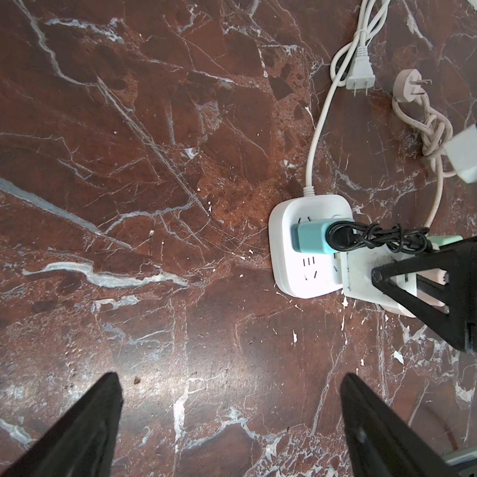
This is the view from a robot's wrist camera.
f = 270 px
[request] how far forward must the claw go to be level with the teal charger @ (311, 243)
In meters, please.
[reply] approx. 0.156 meters
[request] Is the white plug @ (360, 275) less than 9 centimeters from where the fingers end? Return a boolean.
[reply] false
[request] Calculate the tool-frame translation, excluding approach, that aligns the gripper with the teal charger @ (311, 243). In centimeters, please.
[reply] right: 7.3 centimeters, down: 2.7 centimeters
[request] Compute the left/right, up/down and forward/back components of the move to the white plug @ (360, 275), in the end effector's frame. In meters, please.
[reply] right: 0.122 meters, down: 0.056 meters, forward: 0.150 meters
